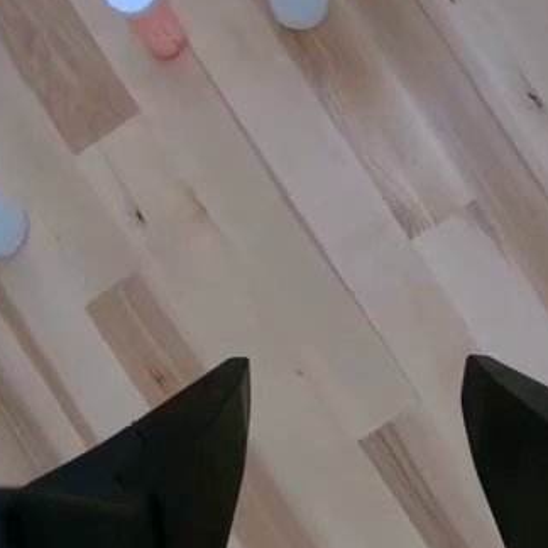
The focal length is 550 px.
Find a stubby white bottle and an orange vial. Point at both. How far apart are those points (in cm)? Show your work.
Stubby white bottle: pixel (303, 7), depth ≈ 28.5 cm
Orange vial: pixel (156, 27), depth ≈ 27.6 cm
Gap in the image plane ≈ 7.6 cm
Depth gap = 28.5 - 27.6 = 0.9 cm
Straight-line distance = √(gap in the image plane² + depth gap²) = √(7.6² + 0.9²) = 7.7 cm
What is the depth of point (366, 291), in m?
0.311
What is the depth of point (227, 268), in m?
0.312
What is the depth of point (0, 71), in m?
0.311
